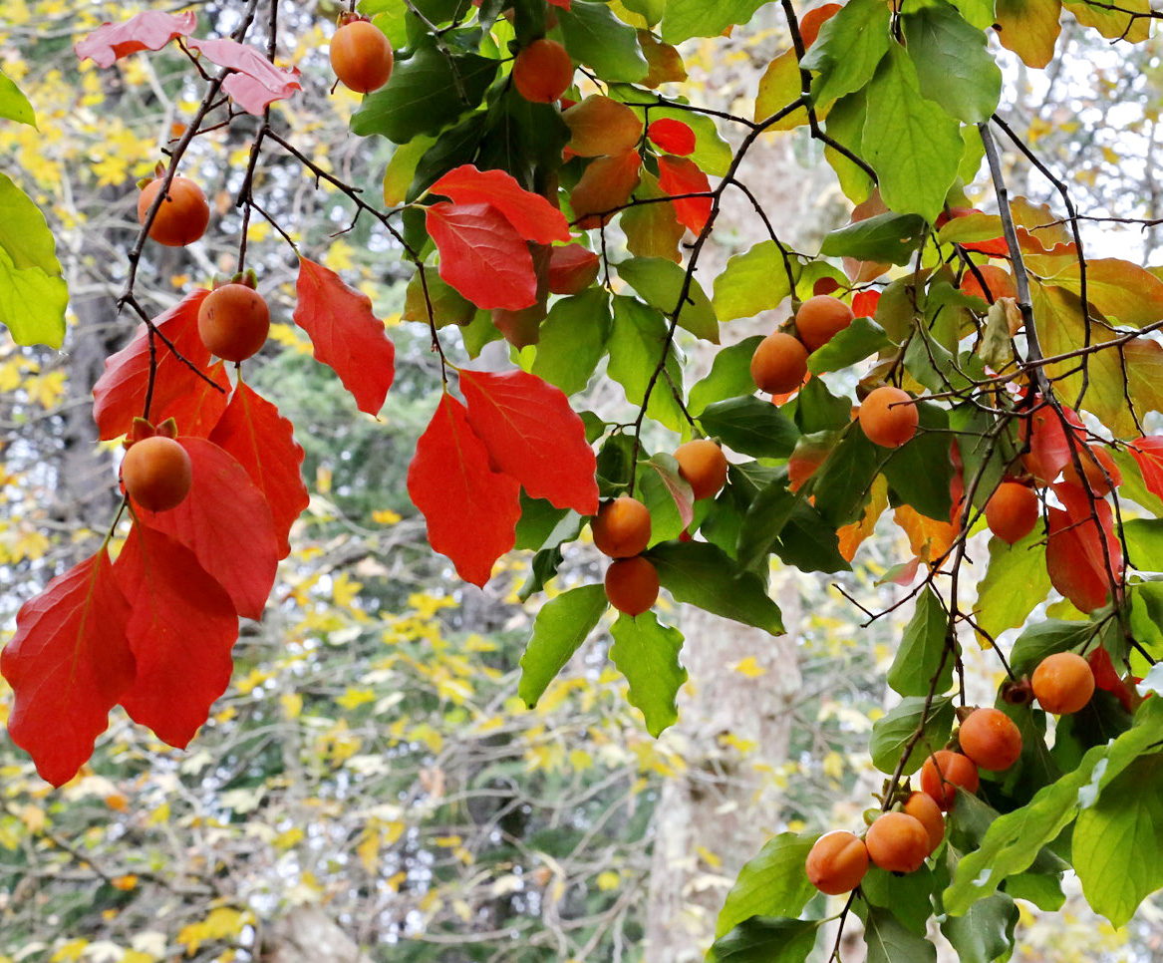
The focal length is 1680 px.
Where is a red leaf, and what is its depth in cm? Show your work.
Pixel: (173, 634)
Opposite edges: (159, 531), (185, 746)
Apparent size = √((185 − 159)² + (746 − 531)²) = 217 px
Actual size ≈ 9.6 cm
Distance = focal length × actual size ÷ apparent size = 1680 × 9.6 ÷ 217 = 74.3 cm
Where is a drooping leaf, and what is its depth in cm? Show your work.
Pixel: (461, 494)
Opposite edges: (440, 397), (487, 578)
Apparent size = √((487 − 440)² + (578 − 397)²) = 187 px
Actual size ≈ 9.8 cm
Distance = focal length × actual size ÷ apparent size = 1680 × 9.8 ÷ 187 = 88.0 cm
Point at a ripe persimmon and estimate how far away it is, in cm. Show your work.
Pixel: (234, 321)
Opposite edges: (231, 360), (236, 284)
Apparent size = √((236 − 231)² + (360 − 284)²) = 76 px
Actual size ≈ 3.5 cm
Distance = focal length × actual size ÷ apparent size = 1680 × 3.5 ÷ 76 = 77.4 cm
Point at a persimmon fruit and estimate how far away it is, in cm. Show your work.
Pixel: (157, 474)
Opposite edges: (147, 438), (166, 510)
Apparent size = √((166 − 147)² + (510 − 438)²) = 74 px
Actual size ≈ 3.1 cm
Distance = focal length × actual size ÷ apparent size = 1680 × 3.1 ÷ 74 = 70.4 cm
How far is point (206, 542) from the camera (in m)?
0.74
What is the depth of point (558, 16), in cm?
95.9
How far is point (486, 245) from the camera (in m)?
0.84
